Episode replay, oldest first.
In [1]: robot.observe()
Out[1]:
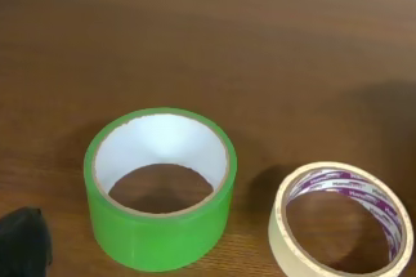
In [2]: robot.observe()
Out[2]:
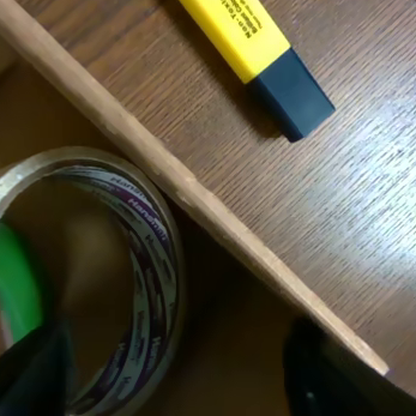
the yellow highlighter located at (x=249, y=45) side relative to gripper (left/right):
right
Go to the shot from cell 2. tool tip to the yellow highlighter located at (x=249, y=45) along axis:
0.101 m
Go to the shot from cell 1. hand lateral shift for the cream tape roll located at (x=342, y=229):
right 0.057 m
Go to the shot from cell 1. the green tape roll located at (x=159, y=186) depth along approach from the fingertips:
0.158 m
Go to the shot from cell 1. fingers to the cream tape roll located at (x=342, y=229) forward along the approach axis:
0.141 m
